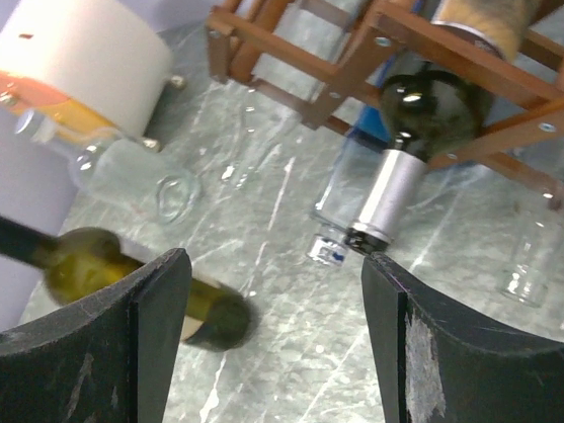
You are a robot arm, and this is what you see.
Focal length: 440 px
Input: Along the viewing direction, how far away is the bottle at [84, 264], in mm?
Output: ~339mm
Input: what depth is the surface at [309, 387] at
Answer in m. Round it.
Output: ~0.43m
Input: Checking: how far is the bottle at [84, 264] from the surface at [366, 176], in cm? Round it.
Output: ~24cm
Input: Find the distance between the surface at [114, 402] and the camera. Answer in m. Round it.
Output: ~0.09m
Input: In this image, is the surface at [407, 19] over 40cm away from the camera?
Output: Nope
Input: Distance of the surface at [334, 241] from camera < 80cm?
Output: Yep
